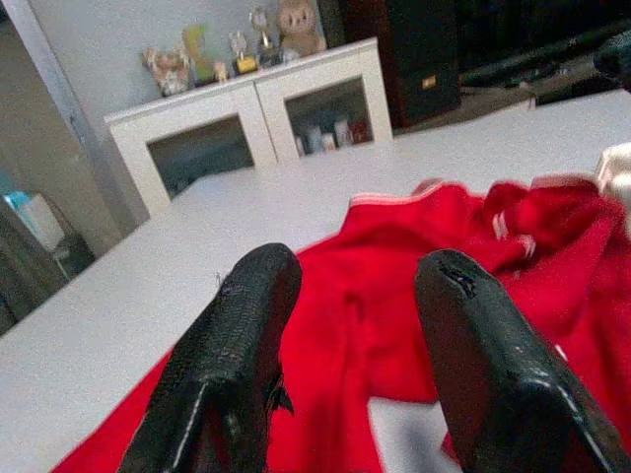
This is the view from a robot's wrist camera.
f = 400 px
more distant of pixel column 256, row 97 / pixel column 335, row 358 ... pixel column 256, row 97
shallower of pixel column 597, row 362 and pixel column 170, row 59 ... pixel column 597, row 362
estimated depth of pixel column 317, row 269 (millimetres) ... 308
closer to viewer pixel column 63, row 446 vs pixel column 92, row 287 ... pixel column 63, row 446
distance pixel column 597, row 362 to pixel column 170, row 59 (millimetres) ... 1340
spatial distance pixel column 92, row 287 to pixel column 317, row 269 (millimetres) ... 354
